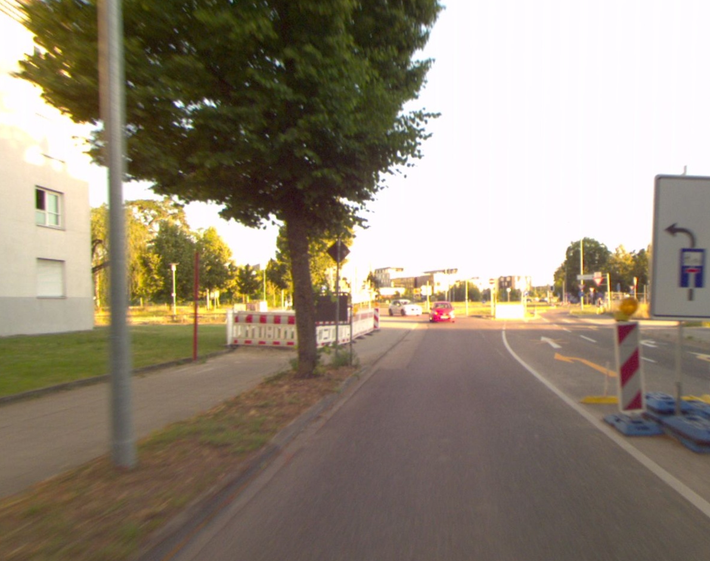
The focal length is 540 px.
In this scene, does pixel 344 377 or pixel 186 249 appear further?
pixel 186 249

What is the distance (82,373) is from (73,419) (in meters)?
4.03

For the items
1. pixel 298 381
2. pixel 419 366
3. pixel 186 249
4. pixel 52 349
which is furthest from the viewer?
pixel 186 249

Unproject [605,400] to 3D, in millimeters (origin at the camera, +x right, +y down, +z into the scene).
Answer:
(3738, 1772, 7409)

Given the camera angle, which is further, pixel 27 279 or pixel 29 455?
pixel 27 279

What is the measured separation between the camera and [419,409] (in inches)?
329

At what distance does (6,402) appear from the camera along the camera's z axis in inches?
349

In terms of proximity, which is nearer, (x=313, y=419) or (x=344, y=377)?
(x=313, y=419)

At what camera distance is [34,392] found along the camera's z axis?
385 inches

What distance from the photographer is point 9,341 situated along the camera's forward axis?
19562mm

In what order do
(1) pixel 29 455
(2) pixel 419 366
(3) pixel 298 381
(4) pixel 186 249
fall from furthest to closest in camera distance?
1. (4) pixel 186 249
2. (2) pixel 419 366
3. (3) pixel 298 381
4. (1) pixel 29 455

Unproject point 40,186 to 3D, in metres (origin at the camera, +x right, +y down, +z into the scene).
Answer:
(-11.29, -3.39, 22.71)

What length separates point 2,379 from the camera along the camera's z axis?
1095 cm

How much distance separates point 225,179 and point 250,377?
4103 mm

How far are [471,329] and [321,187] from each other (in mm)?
20681

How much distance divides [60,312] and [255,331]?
10813 millimetres

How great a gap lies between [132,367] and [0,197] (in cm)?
1165

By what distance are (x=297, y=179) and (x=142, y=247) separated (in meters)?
54.5

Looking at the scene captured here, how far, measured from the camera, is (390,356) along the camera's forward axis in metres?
16.7

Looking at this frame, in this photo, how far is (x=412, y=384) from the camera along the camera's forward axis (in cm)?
1094

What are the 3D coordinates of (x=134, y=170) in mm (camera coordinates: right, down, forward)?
(-2986, -1528, 8444)

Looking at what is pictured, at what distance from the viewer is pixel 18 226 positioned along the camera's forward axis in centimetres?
2161

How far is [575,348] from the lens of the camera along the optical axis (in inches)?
647
